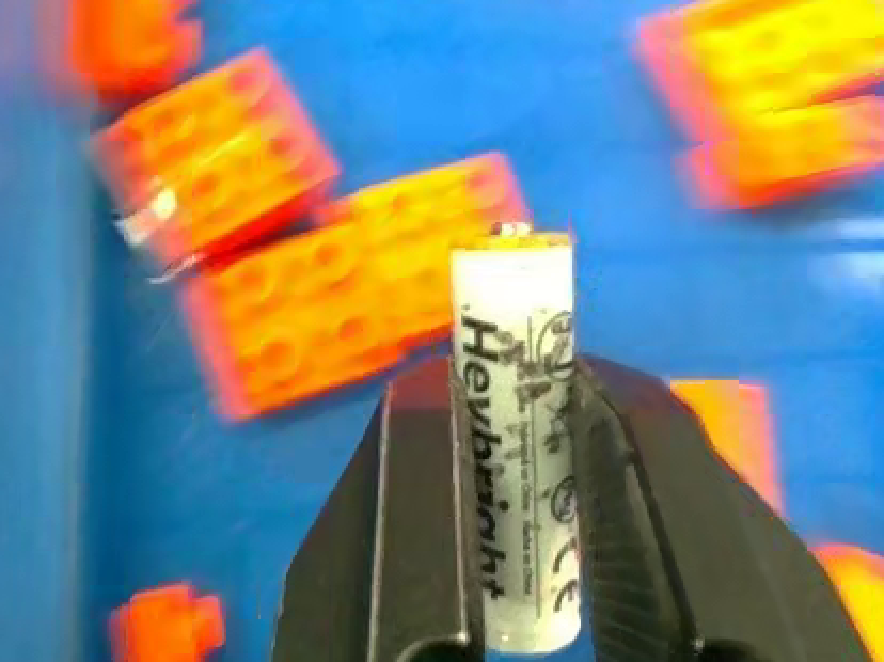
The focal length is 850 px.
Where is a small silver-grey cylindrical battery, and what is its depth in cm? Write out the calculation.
Location: (515, 443)
Edges: (511, 232), (522, 654)
Apparent size = sqrt((522 - 511)^2 + (654 - 232)^2) = 422 px
Physical size ≈ 4.8 cm
Depth = focal length * physical size / apparent size = 850 * 4.8 / 422 = 9.7 cm
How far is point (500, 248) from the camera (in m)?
0.09
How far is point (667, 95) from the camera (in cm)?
17.0
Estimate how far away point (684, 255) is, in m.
0.16
